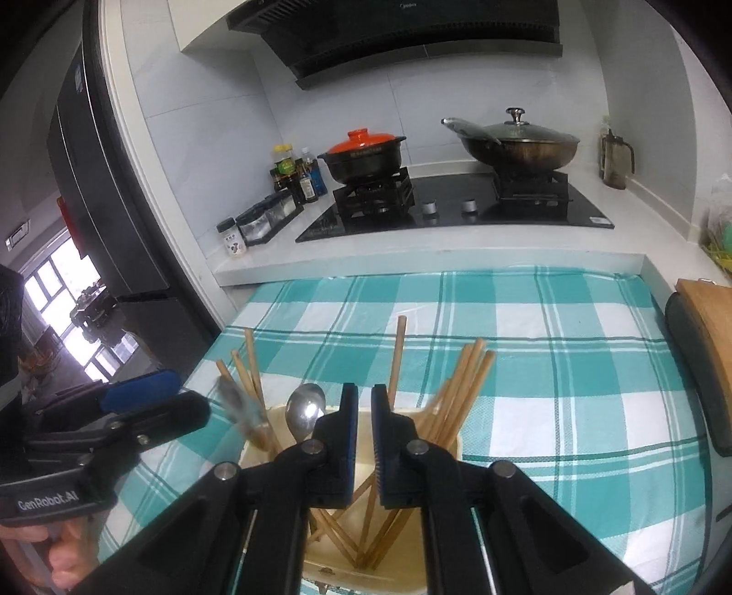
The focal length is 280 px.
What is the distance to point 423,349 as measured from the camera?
14.89 inches

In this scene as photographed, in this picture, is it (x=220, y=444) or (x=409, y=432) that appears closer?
(x=409, y=432)

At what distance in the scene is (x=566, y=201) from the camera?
0.49 metres

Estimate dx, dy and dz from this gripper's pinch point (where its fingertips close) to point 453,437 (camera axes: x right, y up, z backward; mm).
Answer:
(56, -38, -27)

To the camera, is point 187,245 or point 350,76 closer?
point 187,245

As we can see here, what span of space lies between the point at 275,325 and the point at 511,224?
1.639ft

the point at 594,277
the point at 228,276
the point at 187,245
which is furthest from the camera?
the point at 228,276

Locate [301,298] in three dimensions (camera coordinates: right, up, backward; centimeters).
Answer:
(-11.9, 3.7, -56.0)

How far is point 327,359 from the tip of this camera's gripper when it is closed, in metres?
0.29

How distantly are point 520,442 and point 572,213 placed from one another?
0.50 meters

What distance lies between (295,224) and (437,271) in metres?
0.49

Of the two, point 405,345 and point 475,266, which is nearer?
point 405,345

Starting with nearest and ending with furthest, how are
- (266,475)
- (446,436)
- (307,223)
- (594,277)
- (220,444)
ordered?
(266,475) → (446,436) → (220,444) → (594,277) → (307,223)

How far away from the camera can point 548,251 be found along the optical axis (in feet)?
1.29

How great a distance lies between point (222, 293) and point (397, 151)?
61.9cm

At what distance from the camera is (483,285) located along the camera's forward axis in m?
0.44

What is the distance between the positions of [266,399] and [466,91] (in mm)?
999

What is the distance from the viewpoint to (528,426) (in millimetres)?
250

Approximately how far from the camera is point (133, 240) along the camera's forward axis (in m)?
0.64

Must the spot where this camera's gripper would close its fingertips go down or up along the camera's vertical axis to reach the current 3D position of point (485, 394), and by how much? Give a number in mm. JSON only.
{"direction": "down", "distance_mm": 55}

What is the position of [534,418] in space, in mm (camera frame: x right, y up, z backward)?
(192, -113, -254)

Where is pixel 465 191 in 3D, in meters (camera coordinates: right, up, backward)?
(0.274, 0.329, -0.653)

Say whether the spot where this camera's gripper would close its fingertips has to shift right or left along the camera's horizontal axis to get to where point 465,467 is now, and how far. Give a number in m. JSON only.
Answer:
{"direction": "right", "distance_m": 0.028}

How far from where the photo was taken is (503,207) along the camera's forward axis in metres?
0.53

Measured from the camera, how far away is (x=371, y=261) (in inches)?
20.82

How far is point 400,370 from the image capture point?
36.3cm

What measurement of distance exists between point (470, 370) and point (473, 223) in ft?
1.45
